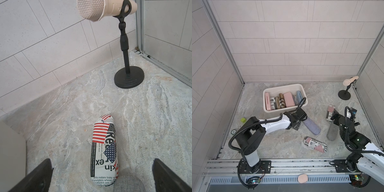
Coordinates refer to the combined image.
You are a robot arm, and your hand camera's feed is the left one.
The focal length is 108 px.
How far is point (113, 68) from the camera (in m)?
0.506
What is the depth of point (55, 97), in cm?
51.0
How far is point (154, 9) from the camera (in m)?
0.412
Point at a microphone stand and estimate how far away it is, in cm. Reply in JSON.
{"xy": [128, 78], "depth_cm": 40.1}
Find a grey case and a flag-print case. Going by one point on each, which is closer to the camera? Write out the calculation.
Grey case: pixel (128, 184), depth: about 20.2 cm
Flag-print case: pixel (104, 149), depth: about 24.5 cm
Comparison: 20.2 < 24.5
Closer to the camera: grey case
